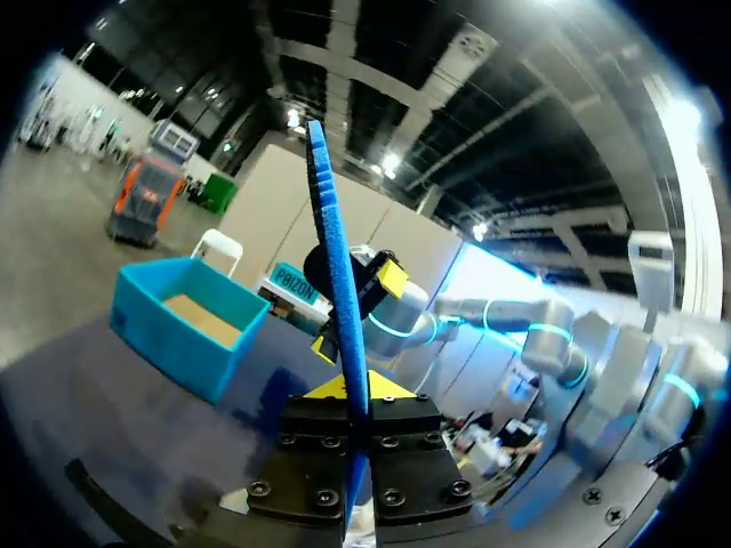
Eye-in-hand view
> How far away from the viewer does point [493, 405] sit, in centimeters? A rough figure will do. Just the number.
247
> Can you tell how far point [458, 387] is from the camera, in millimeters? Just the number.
2443
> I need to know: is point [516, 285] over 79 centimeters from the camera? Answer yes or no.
yes
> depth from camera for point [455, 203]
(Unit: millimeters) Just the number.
6745
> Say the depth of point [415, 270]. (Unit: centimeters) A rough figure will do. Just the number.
228
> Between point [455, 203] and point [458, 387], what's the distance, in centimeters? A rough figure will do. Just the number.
584
